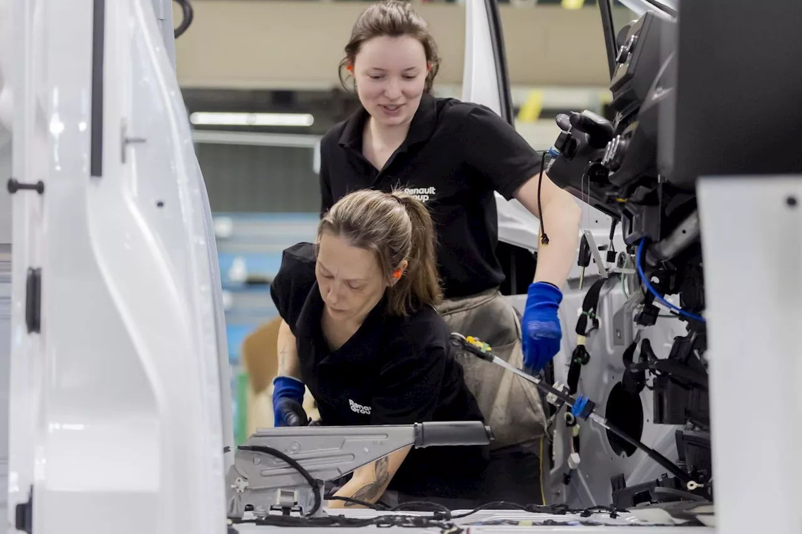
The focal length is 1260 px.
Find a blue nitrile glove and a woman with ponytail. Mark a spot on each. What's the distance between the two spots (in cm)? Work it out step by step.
Blue nitrile glove: pixel (541, 325), depth ≈ 298.9 cm
Woman with ponytail: pixel (376, 345), depth ≈ 286.4 cm
Difference across the image ≈ 39.1 cm
Depth difference = 298.9 − 286.4 = 12.5 cm
Total distance = √(difference across the image² + depth difference²) = √(39.1² + 12.5²) = 41.0 cm
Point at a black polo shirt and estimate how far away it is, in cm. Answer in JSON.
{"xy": [383, 377], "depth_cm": 285.6}
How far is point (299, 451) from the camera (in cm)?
247.0
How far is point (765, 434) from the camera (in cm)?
204.4
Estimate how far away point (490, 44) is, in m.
4.05
